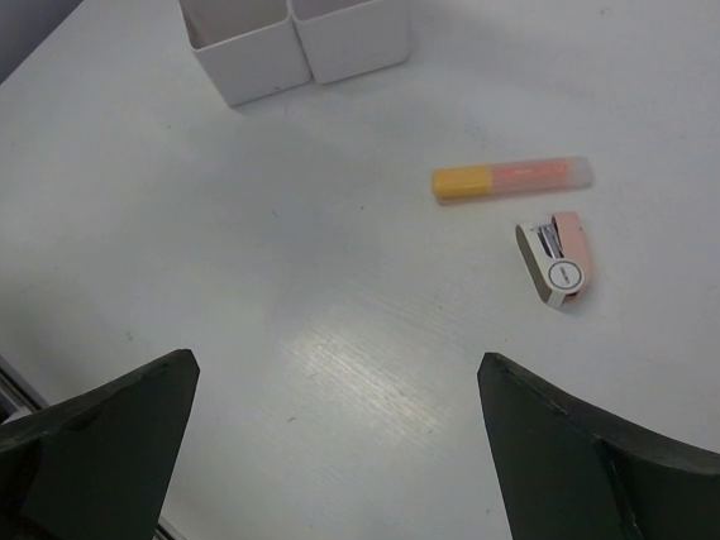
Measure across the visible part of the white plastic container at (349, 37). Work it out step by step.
True span ≈ 9.6 cm
Edge pixels: (301, 41), (409, 41)
Apparent span = 409 − 301 = 108 px
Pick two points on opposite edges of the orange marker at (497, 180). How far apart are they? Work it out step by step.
True span ≈ 11.8 cm
Edge pixels: (433, 188), (590, 169)
Apparent span = √((590 − 433)² + (188 − 169)²) = 158 px
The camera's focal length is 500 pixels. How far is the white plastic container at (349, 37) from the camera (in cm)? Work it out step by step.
Distance from the camera = focal length × true span / apparent span = 500 × 9.6 / 108 = 44.4 cm
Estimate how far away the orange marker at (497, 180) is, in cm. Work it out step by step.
Distance from the camera = focal length × true span / apparent span = 500 × 11.8 / 158 = 37.3 cm
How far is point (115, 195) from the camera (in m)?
0.480
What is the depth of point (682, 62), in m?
0.399
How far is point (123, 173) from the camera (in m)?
0.488
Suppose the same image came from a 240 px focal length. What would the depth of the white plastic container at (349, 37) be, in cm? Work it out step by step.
Distance from the camera = focal length × true span / apparent span = 240 × 9.6 / 108 = 21.3 cm
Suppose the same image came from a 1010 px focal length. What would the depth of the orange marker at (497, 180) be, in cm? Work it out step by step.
Distance from the camera = focal length × true span / apparent span = 1010 × 11.8 / 158 = 75.4 cm
